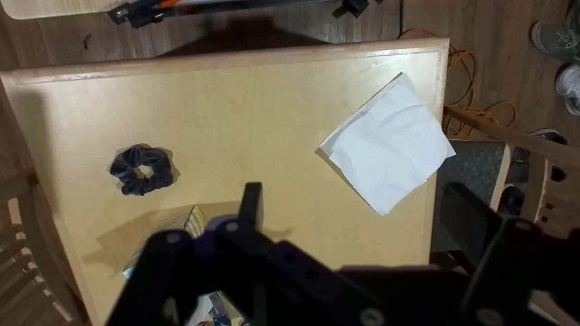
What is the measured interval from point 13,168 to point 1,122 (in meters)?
0.192

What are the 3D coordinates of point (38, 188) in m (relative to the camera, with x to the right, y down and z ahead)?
(-0.744, 0.073, 0.977)

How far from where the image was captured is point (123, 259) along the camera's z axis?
26.12 inches

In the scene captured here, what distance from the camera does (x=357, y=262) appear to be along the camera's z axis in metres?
0.728

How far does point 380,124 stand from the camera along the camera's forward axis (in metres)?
0.614

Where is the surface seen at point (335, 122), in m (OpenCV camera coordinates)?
(0.079, -0.077, 0.611)

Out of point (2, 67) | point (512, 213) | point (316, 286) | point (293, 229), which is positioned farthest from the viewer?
point (512, 213)

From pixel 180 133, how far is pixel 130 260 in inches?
11.27

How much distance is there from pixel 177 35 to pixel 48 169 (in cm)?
80.7

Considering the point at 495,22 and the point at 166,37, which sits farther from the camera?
the point at 495,22

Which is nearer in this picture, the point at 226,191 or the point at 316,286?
the point at 316,286

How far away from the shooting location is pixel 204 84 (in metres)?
0.563

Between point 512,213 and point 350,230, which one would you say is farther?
point 512,213

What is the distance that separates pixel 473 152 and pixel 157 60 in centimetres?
92.2

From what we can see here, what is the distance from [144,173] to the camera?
1.986ft

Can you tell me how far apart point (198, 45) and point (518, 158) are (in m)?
1.485

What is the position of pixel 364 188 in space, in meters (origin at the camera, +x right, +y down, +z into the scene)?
(0.144, 0.049, 0.657)

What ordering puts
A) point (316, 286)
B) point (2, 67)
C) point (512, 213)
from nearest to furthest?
point (316, 286) < point (2, 67) < point (512, 213)

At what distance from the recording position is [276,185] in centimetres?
64.4

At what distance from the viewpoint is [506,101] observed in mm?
1469

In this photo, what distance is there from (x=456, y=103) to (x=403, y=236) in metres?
0.966

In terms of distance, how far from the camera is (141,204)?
2.058ft

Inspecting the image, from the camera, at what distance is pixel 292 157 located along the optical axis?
627 mm
